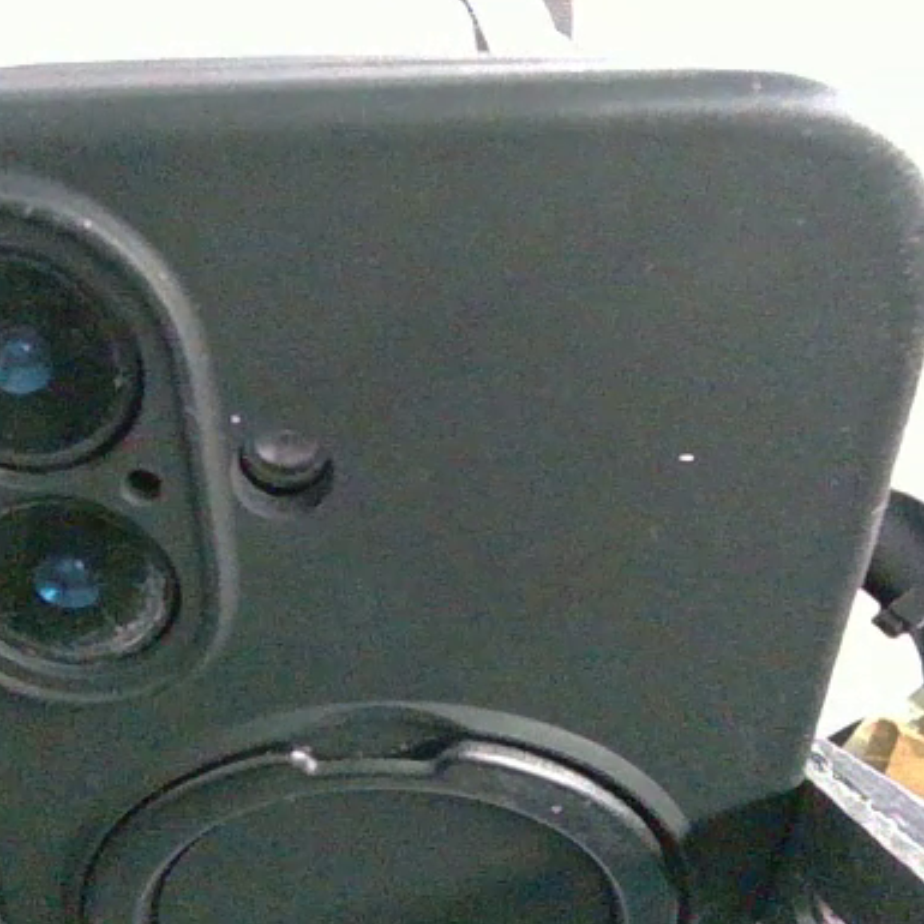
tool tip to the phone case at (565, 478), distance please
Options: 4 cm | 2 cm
4 cm
